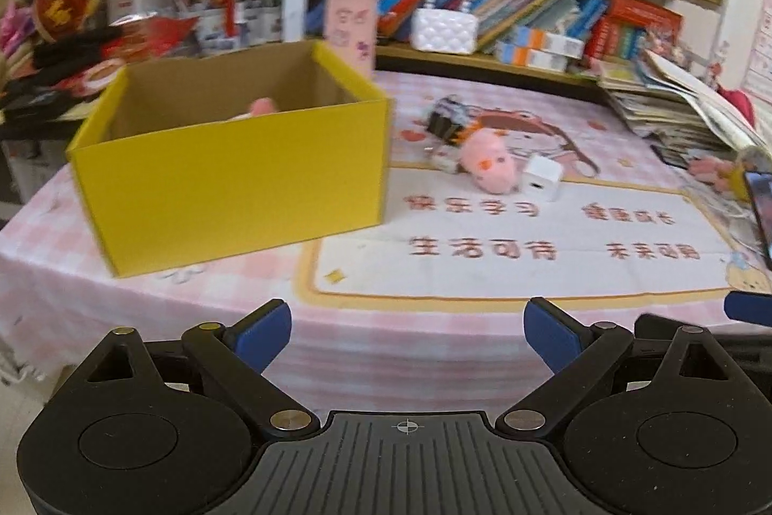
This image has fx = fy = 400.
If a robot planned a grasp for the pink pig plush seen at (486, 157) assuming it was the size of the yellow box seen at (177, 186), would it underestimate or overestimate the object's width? overestimate
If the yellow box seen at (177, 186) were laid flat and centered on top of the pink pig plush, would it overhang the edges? yes
